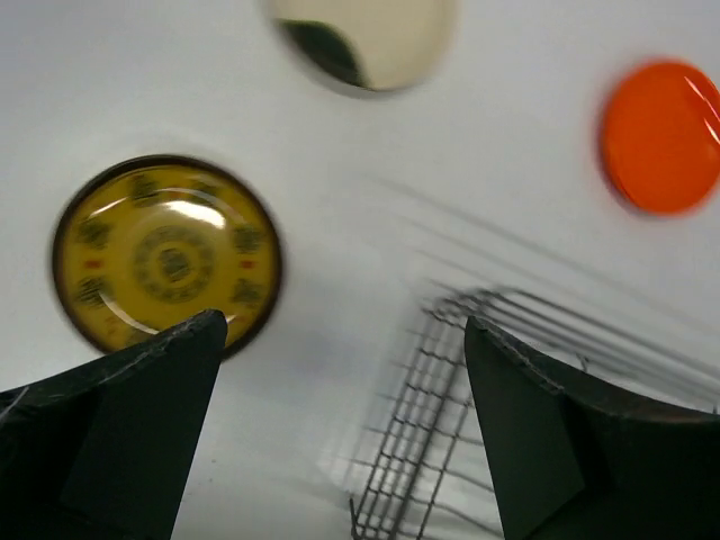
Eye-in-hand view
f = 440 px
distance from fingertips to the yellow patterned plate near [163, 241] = 21.4 cm
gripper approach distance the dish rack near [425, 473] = 3.2 cm
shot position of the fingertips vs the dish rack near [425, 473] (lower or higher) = higher
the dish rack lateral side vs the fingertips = right
